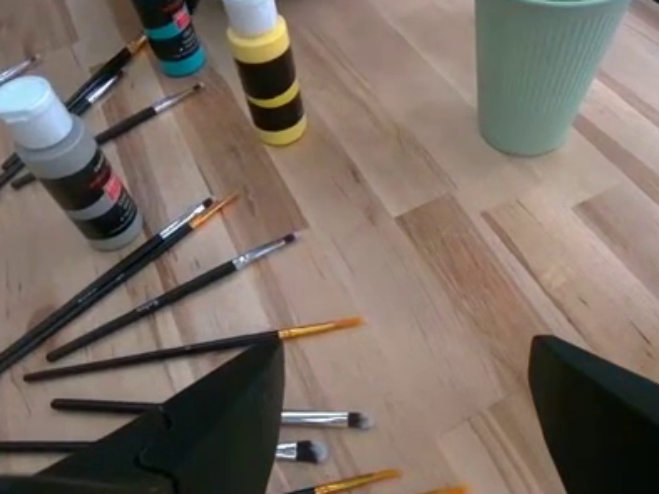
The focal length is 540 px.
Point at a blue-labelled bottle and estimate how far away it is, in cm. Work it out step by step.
Location: (163, 30)
Edges: (143, 23), (186, 7)
Apparent span = √((186 - 143)² + (23 - 7)²) = 46 px
True span ≈ 3.2 cm
Depth = focal length × true span / apparent span = 540 × 3.2 / 46 = 37.6 cm
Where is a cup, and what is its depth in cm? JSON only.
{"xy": [549, 4], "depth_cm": 24.0}
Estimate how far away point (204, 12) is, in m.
0.448
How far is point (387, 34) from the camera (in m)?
0.416
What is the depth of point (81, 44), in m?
0.435
